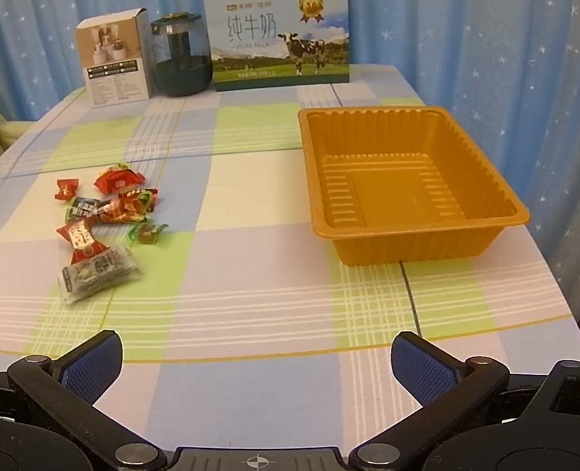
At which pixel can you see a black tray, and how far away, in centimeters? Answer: No black tray in view, so I can't say.
Point to an empty orange tray. Answer: (496, 185)
